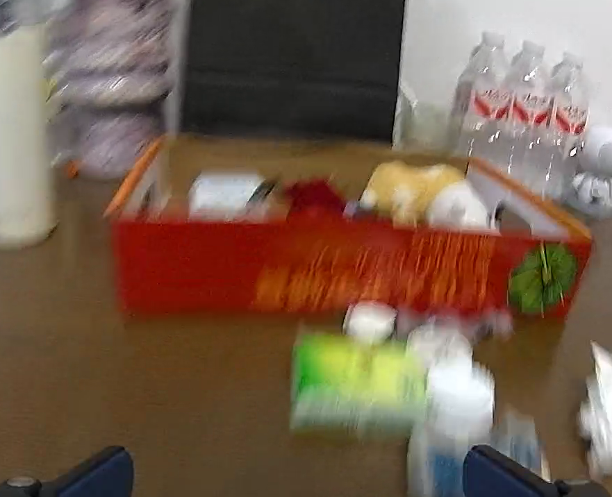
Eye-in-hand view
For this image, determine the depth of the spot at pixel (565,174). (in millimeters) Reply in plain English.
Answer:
The camera sees the spot at pixel (565,174) at a depth of 709 millimeters.
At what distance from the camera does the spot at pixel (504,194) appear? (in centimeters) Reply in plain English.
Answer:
The distance from the camera to the spot at pixel (504,194) is 46.8 centimeters.
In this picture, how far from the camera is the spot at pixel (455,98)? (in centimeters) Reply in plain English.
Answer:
In camera coordinates, the spot at pixel (455,98) has a depth of 69.4 centimeters.
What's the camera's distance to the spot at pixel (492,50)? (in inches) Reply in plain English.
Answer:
The depth of the spot at pixel (492,50) is 25.4 inches.
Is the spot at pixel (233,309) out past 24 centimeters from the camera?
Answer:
Yes.
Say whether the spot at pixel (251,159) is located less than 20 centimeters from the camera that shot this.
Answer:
No.
